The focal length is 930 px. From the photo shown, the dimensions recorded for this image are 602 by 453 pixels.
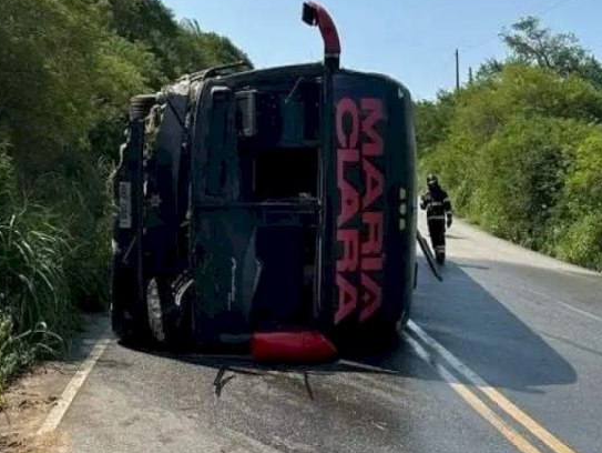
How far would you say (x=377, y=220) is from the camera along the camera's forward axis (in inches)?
345

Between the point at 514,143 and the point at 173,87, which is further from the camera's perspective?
the point at 514,143

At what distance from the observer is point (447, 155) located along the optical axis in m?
49.0

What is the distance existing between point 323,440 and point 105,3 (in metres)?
19.2

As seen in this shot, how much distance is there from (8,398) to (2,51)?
23.6 ft

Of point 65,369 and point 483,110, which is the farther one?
point 483,110

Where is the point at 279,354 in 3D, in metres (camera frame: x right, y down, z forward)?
(-0.19, 1.17, 8.54)

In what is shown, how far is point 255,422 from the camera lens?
6530 mm

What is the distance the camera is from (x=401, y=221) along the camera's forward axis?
8.93 m

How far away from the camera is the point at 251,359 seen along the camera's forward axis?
28.6 ft

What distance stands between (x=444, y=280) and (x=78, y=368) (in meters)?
8.66

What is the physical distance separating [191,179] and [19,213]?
7.65 feet

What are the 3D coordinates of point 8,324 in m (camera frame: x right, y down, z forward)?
(-2.58, 0.87, 8.20)

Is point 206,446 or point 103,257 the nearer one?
point 206,446

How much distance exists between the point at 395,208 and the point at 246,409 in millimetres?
2815

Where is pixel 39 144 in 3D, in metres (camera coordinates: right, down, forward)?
(-4.19, -1.30, 14.90)

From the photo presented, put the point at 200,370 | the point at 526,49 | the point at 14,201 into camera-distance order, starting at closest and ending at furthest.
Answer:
the point at 200,370
the point at 14,201
the point at 526,49

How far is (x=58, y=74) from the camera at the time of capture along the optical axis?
588 inches

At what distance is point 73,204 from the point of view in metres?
14.7

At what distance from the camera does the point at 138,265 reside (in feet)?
30.1

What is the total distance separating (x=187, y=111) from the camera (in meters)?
8.76

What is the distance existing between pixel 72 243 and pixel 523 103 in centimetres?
3562

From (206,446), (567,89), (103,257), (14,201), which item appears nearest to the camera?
(206,446)
